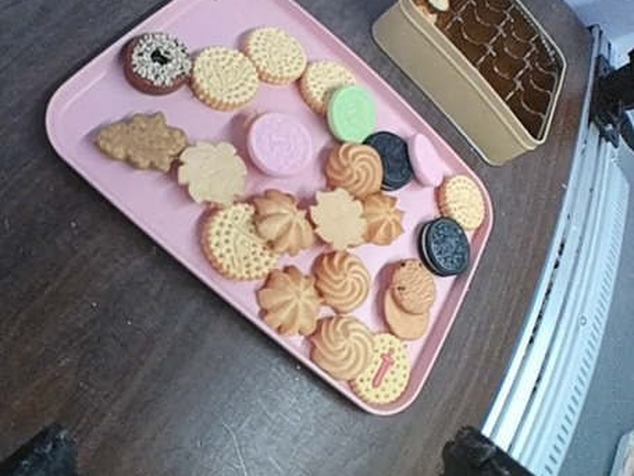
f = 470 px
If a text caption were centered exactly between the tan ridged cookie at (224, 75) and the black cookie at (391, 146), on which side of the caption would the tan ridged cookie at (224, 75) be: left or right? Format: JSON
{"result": "left"}
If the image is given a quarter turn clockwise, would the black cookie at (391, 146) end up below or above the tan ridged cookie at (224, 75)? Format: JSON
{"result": "below"}
